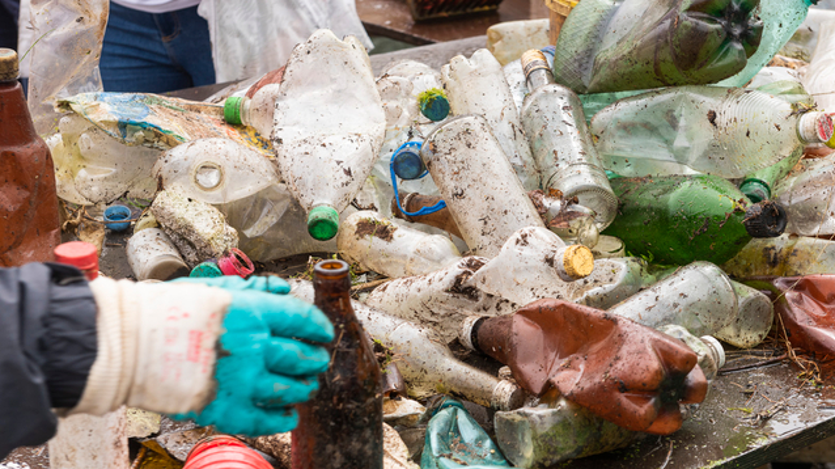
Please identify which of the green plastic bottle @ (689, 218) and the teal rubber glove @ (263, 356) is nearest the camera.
The teal rubber glove is in front.

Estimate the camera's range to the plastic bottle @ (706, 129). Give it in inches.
Around 49.6 in.

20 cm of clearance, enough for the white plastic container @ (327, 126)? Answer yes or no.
Yes

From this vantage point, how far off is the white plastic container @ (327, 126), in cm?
I'd estimate 121.3 cm.

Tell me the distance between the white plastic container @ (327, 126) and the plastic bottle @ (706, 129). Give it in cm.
~46.3 cm

